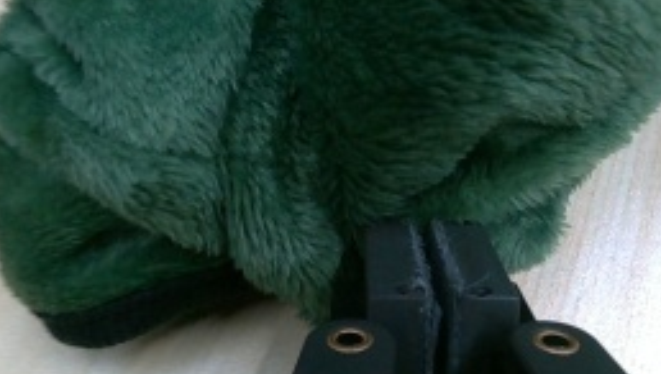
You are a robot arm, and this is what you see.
Input: Along the viewing direction, how far away is the point at 1,185?
Output: approx. 9.0 centimeters
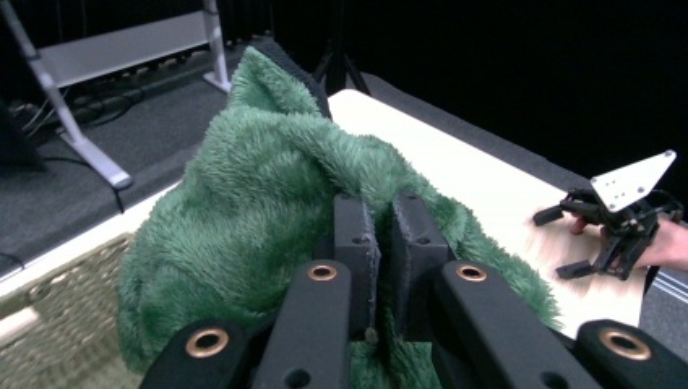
Input: Along the viewing direction, how far away is the point at 656,253?
Output: approx. 43.5 centimeters
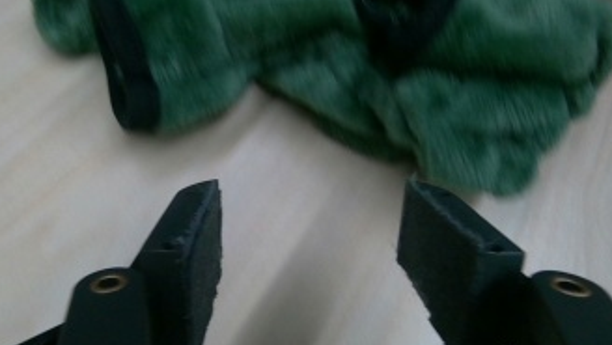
Input: Along the viewing direction, how far away is the point at 264,165?
Output: approx. 16.7 centimeters
